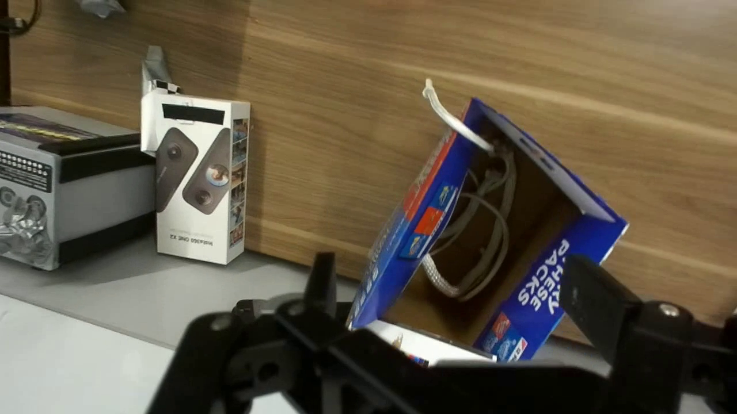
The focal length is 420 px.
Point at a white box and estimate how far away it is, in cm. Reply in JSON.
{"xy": [196, 127], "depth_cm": 58.0}
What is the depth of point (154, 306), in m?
0.522
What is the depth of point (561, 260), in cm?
40.5
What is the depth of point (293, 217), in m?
0.651
